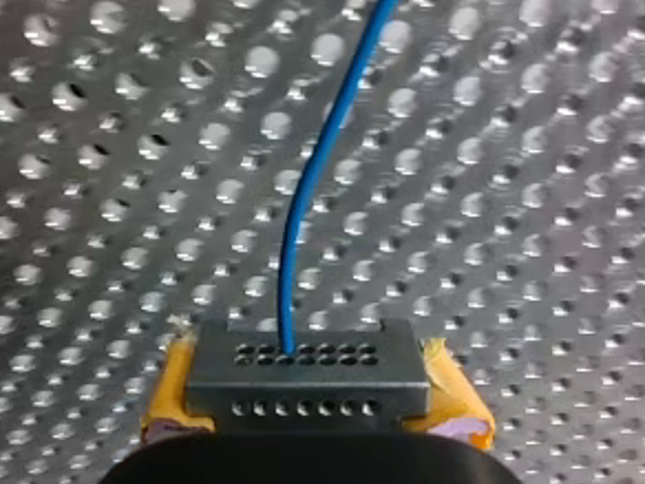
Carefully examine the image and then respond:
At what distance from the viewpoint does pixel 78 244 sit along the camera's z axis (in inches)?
9.12

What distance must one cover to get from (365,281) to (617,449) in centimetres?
14.7

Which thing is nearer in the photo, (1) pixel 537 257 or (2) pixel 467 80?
(2) pixel 467 80

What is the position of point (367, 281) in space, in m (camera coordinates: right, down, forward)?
(0.017, 0.015, 0.244)

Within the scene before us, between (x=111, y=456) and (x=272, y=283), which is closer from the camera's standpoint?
(x=272, y=283)

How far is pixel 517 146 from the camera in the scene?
8.58 inches

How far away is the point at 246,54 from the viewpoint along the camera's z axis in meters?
0.199

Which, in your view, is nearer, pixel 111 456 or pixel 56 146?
pixel 56 146

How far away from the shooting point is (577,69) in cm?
20.5

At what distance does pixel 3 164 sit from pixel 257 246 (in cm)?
8.8

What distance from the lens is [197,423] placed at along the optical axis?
0.113 metres

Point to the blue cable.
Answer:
[319, 160]

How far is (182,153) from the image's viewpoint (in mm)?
215

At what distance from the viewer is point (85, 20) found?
0.630 ft

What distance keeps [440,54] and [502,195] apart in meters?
0.054

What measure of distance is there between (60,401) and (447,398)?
20.5cm

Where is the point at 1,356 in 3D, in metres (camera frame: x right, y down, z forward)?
(-0.127, 0.045, 0.258)

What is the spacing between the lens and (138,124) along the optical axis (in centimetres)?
20.9
